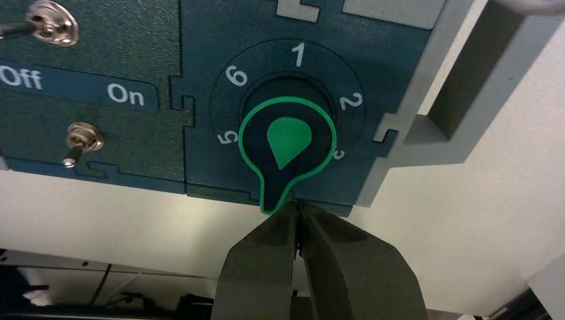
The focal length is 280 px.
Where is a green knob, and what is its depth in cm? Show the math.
Position in the image: (288, 143)
Opposite edges: (253, 170), (321, 108)
Span in pixels = √((321 - 253)² + (170 - 108)²) = 92 px
Actual span ≈ 4.0 cm
Depth = focal length × actual span / span in pixels = 280 × 4.0 / 92 = 12.2 cm
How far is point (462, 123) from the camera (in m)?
0.134
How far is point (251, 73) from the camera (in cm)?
12.3
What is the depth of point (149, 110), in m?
0.135
